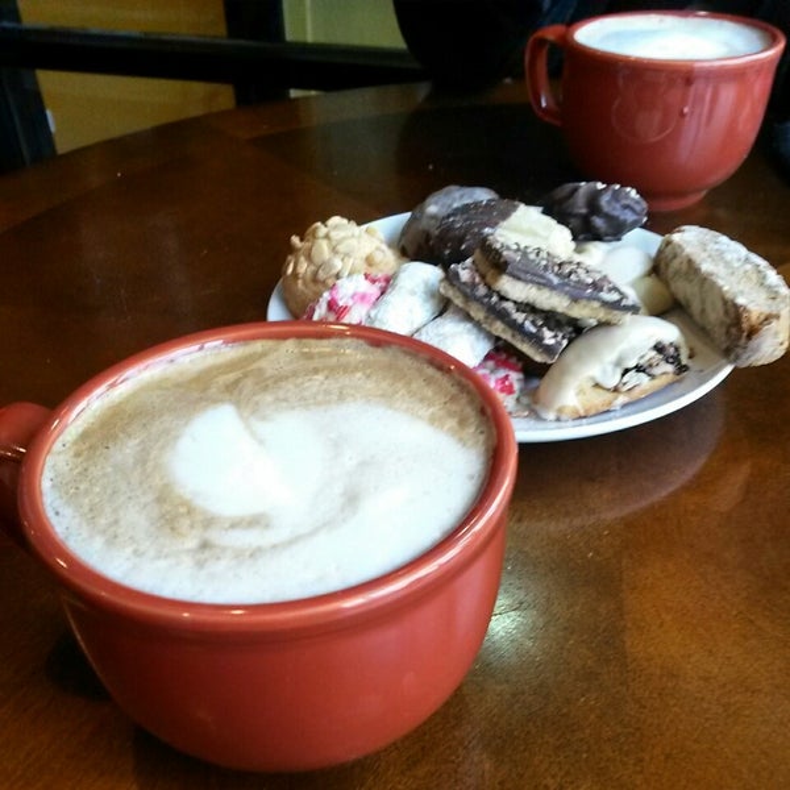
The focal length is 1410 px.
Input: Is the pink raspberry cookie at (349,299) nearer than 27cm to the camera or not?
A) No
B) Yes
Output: A) No
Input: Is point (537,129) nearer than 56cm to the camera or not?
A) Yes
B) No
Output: B) No
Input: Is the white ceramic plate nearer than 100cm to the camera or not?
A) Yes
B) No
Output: A) Yes
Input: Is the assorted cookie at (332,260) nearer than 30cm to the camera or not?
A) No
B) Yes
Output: A) No
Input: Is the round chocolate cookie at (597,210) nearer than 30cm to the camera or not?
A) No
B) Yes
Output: A) No
